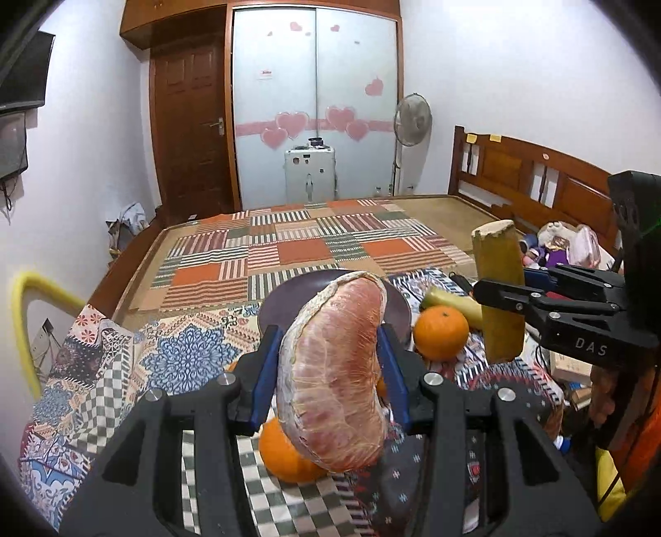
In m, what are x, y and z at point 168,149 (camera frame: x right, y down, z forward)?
(-1.682, -1.212, 2.029)

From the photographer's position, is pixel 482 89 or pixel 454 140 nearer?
pixel 482 89

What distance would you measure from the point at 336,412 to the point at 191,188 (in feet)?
9.23

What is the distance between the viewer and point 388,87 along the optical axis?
1843 mm

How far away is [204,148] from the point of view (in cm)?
215.5

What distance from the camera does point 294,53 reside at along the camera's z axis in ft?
4.97

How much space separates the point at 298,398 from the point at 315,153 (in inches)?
70.03

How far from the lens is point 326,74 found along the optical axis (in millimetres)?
1672

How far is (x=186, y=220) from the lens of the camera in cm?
243.6

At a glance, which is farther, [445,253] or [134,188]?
[134,188]

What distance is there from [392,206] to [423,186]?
0.88 meters

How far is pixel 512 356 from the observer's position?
152 mm

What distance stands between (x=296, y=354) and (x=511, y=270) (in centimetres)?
14.9

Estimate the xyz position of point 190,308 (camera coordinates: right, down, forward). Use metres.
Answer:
(-0.395, 0.119, 0.627)

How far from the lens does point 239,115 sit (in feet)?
5.51

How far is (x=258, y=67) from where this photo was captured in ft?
4.95

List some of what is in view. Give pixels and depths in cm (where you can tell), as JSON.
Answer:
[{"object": "pink peeled pomelo segment", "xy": [335, 372], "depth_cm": 9.9}, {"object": "yellow foam tube", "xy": [21, 322]}, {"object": "wooden headboard", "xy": [529, 174], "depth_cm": 99.0}, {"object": "patchwork mat", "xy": [310, 248], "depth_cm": 91.9}, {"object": "dark purple plate", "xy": [289, 302], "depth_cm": 35.0}]
